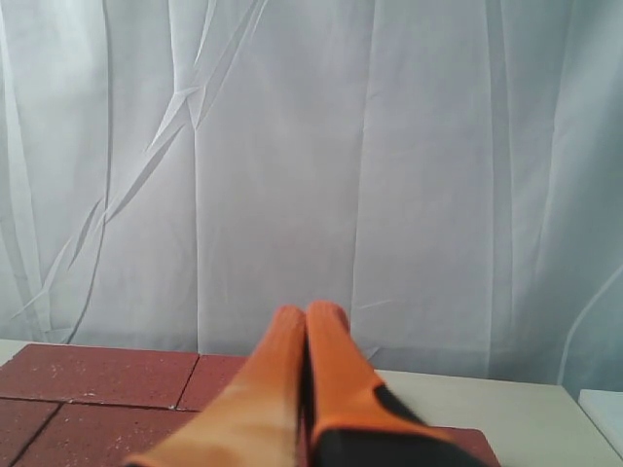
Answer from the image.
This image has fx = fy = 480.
Q1. More than 20 inches between the camera and point (298, 18)? Yes or no?
A1. yes

Q2. How far is point (31, 412) from me, looking through this camera?
A2. ~20.8 inches

Q3. Tell me the distance from the camera to point (561, 449).
A3. ~23.6 inches

Q4. Estimate how far from the lens point (384, 226) is.
A4. ~29.4 inches

Q5. How far apart are point (31, 412) and point (302, 178) in real space, point to point?
A5. ~17.7 inches

Q6. From where this photo was taken, how far away is point (302, 178)?
A6. ~29.0 inches

Q7. What distance separates point (291, 199) from the camera?
A7. ~29.2 inches

Q8. Quick one: depth of point (278, 54)?
A8. ~27.4 inches

